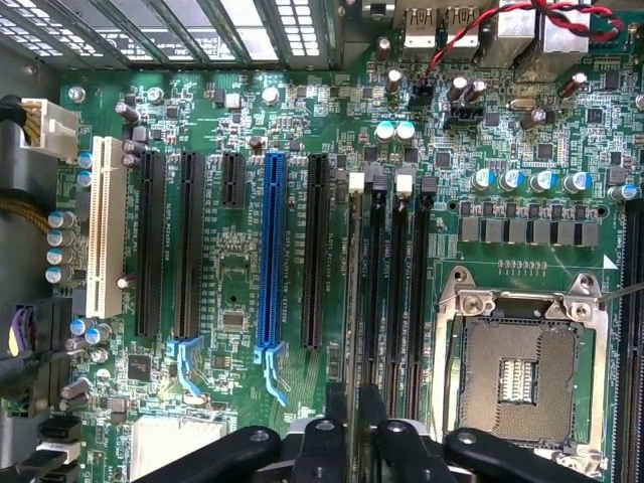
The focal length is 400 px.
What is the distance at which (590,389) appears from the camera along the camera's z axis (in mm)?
179

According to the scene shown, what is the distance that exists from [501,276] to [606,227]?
5.2 cm

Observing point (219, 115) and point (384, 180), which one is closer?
point (384, 180)

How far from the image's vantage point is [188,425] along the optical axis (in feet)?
0.626

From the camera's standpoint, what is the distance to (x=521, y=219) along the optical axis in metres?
0.177

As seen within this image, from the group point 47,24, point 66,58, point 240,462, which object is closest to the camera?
point 240,462

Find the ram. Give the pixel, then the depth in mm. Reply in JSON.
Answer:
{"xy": [353, 291], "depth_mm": 187}

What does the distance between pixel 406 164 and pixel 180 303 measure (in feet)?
0.411

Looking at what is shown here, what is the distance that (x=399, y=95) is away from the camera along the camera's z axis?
187mm

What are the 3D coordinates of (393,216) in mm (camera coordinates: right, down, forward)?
(34, -14, 184)

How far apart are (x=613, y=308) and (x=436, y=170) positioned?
0.334 ft

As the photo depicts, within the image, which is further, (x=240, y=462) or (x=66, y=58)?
(x=66, y=58)

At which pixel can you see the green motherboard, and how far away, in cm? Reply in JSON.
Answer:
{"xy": [243, 291], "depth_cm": 19.5}

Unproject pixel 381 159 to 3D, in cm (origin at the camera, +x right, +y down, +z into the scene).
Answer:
(2.9, -4.1, 18.8)

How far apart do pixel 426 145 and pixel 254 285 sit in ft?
0.348

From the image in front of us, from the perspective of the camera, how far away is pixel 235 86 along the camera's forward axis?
0.194m

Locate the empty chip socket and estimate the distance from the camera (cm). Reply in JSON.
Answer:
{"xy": [518, 372], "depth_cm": 18.2}

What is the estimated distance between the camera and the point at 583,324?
17.9 centimetres

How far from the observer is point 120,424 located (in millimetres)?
200

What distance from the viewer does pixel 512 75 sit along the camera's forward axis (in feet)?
0.598
